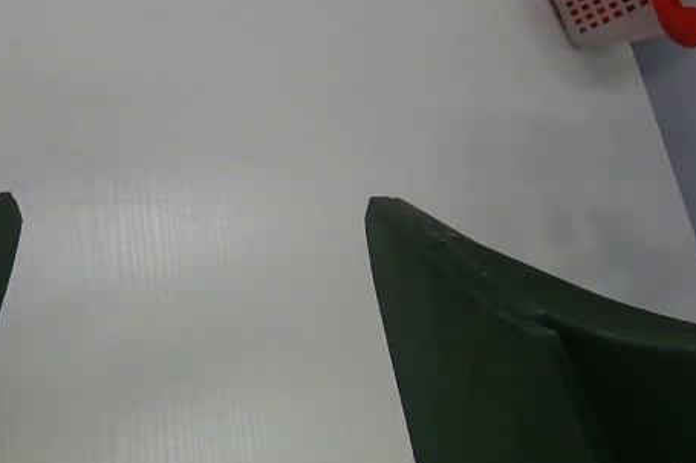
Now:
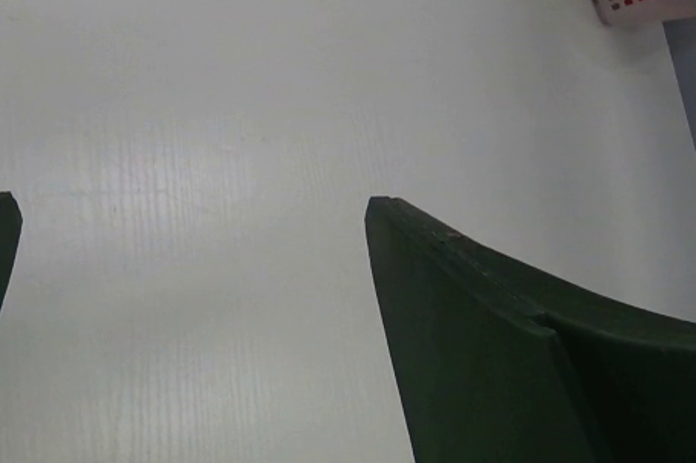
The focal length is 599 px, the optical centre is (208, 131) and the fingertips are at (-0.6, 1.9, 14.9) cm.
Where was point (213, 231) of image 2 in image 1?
[204, 240]
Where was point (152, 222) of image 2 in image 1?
[146, 232]
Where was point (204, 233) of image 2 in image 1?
[195, 240]
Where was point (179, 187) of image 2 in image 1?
[170, 198]
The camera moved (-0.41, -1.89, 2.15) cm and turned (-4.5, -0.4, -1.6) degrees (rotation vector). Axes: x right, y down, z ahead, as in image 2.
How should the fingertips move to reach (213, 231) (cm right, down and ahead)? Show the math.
Match in image 1: (204, 240)
Lens distortion: small
With the camera's turn undone = (204, 240) rotated by (4.5, 0.4, 1.6) degrees = (206, 192)
Shift in y = 192 - 231 = -39 px
Pixels from centre = 192 - 131 = 61 px
Depth = (focal length * move down - pixels from centre * move ahead) / shift = (599 * (-1.89) - 61 * 2.15) / (-39) = (-1132.11 - 131.15) / (-39) = -1263.26 / (-39) = 32.4 cm
Right of the camera = (x - centre x) * depth / focal length = (213 - 208) * 32.4 / 599 = 0.3 cm
Down from the camera = (y - centre y) * depth / focal length = (231 - 131) * 32.4 / 599 = 5.4 cm
From the fingertips = (right, down, depth) - fingertips = (0.3, 5.4, 32.4) - (-0.6, 1.9, 14.9) = (0.9, 3.5, 17.5) cm
Would the fingertips close on that exact spot? no
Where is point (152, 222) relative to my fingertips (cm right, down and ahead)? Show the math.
Match in image 1: (146, 232)
Lens distortion: small
With the camera's turn undone = (146, 232) rotated by (4.5, 0.4, 1.6) degrees = (149, 182)
Shift in y = 182 - 222 = -40 px
Pixels from centre = 182 - 131 = 51 px
Depth = (focal length * move down - pixels from centre * move ahead) / shift = (599 * (-1.89) - 51 * 2.15) / (-40) = (-1132.11 - 109.65) / (-40) = -1241.76 / (-40) = 31.0 cm
Right of the camera = (x - centre x) * depth / focal length = (152 - 208) * 31.0 / 599 = -2.9 cm
Down from the camera = (y - centre y) * depth / focal length = (222 - 131) * 31.0 / 599 = 4.7 cm
From the fingertips = (right, down, depth) - fingertips = (-2.9, 4.7, 31.0) - (-0.6, 1.9, 14.9) = (-2.3, 2.8, 16.1) cm
Would the fingertips close on that exact spot? no
